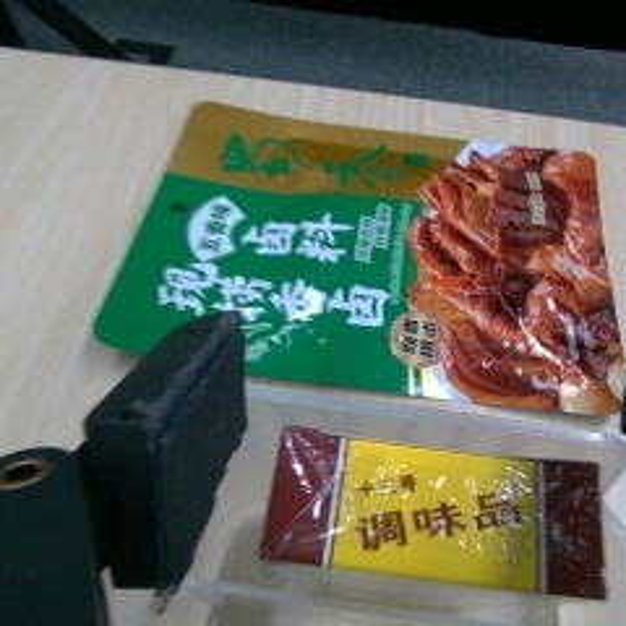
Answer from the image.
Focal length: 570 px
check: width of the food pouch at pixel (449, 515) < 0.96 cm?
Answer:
No.
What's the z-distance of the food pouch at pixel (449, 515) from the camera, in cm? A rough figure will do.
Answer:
10 cm.
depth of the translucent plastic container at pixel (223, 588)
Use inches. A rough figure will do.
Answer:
7 in.
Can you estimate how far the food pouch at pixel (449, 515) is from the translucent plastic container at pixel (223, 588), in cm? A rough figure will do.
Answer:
12 cm.
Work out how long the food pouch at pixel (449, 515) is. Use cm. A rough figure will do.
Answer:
6 cm.
